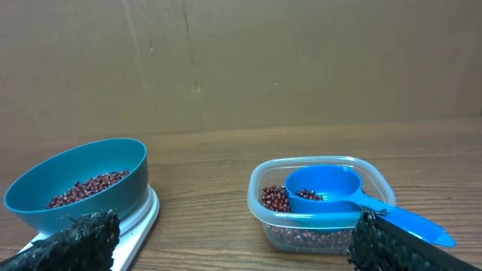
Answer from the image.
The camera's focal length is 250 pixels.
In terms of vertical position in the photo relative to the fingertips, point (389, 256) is further down.
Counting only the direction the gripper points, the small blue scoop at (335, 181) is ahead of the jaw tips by 19.5 cm.
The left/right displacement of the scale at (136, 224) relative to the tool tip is 13.9 cm left.
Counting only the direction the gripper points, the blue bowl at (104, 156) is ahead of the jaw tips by 27.9 cm.
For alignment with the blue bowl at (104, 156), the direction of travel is left.
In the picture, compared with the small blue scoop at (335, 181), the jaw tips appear lower.
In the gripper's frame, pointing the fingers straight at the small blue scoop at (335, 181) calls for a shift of 12.6 cm right and 11.9 cm down.
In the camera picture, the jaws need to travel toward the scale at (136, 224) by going down.
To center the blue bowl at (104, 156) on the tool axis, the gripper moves 22.6 cm left and 13.1 cm down.
